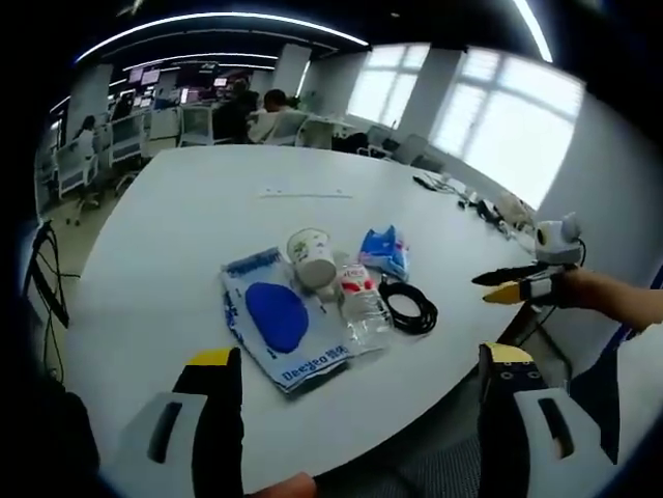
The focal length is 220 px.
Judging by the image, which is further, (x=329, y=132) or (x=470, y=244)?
(x=329, y=132)

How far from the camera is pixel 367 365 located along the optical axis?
26.6cm

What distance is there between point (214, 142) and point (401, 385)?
2.246 metres

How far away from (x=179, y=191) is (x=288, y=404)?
580 mm

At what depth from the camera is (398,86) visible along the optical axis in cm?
284.9

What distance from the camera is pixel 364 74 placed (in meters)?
3.370

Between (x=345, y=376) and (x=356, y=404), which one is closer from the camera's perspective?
(x=356, y=404)

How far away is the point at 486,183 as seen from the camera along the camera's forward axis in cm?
206.8

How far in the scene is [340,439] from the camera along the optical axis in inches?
7.05

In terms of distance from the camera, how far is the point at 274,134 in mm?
1775

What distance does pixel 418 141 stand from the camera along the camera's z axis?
199.4 cm

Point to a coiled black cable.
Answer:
(409, 305)

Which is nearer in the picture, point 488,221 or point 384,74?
point 488,221

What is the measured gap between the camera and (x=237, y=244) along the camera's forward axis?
1.208 ft

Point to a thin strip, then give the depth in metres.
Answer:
[307,193], 0.611 metres

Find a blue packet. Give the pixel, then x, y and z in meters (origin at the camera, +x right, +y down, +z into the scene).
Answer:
[384, 249], at (0.067, -0.014, 0.468)

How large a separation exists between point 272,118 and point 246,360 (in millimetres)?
2069

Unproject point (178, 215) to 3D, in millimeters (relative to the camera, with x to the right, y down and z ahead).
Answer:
(-393, -92, 371)

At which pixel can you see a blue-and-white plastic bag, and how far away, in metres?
(280, 316), 0.273 metres

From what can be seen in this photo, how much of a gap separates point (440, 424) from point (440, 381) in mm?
70

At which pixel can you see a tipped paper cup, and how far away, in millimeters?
(312, 257), 300 millimeters

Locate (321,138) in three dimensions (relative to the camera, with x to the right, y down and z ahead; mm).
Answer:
(-497, -1834, 3057)

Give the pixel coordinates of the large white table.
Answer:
(185, 228)
